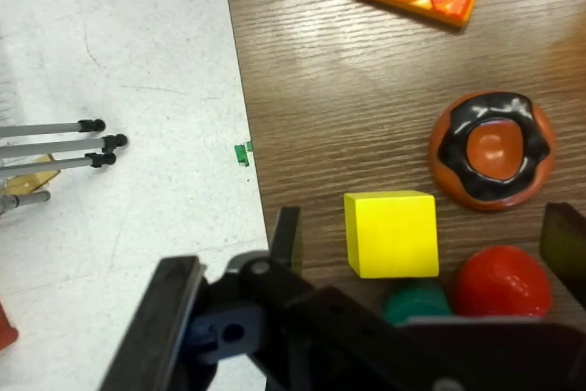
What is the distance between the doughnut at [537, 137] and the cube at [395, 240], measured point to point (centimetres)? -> 8.3 cm
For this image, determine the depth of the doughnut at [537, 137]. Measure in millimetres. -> 208 mm
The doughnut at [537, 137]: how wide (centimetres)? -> 5.8 cm
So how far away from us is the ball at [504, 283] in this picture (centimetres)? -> 20.5 cm
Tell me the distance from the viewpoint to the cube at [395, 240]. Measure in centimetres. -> 21.8 cm
